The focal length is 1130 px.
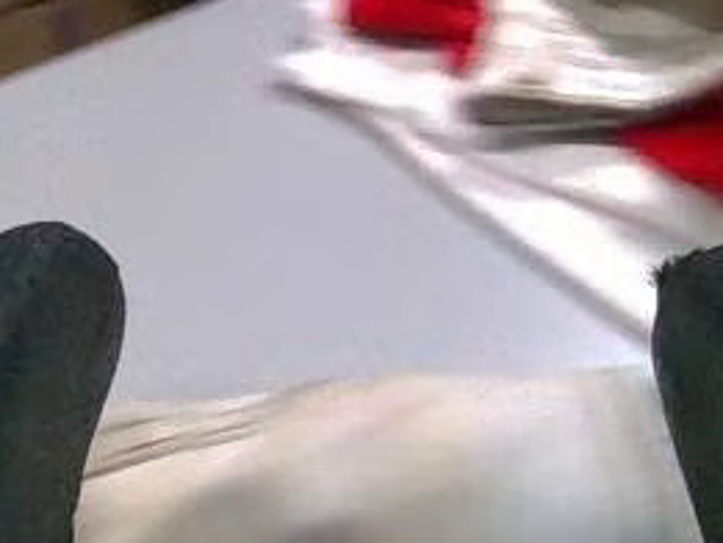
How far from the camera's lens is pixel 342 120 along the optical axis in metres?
0.529

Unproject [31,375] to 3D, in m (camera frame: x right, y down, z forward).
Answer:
(-0.022, 0.007, 0.076)

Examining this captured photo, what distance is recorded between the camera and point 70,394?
0.085 m

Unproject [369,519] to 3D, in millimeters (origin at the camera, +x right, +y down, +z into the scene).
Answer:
(1, 39, 182)

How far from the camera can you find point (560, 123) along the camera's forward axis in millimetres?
467

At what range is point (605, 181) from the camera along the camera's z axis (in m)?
0.432

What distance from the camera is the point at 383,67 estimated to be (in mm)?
556

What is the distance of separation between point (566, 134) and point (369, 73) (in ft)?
0.414

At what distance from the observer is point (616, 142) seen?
452 millimetres

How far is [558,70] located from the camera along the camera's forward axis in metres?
0.472

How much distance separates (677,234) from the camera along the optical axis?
1.307ft

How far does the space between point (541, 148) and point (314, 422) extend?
287mm

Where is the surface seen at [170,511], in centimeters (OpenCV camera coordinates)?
(-3.1, 3.8, 18.1)

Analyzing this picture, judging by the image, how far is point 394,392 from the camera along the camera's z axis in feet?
0.678
